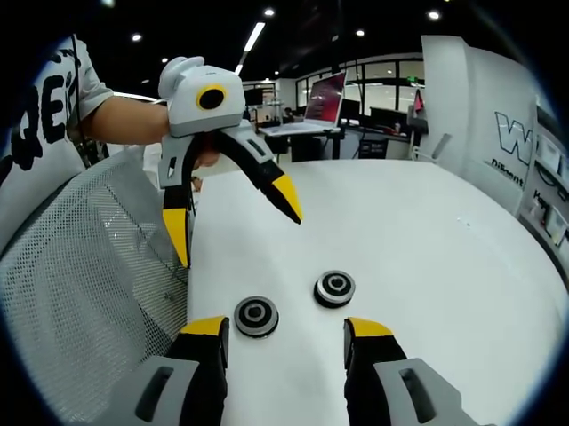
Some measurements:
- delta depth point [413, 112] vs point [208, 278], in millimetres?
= 1376
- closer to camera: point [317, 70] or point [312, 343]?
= point [312, 343]
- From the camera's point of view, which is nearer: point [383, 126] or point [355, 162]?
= point [355, 162]
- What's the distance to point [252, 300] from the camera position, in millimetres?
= 175
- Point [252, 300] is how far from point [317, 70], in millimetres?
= 5305
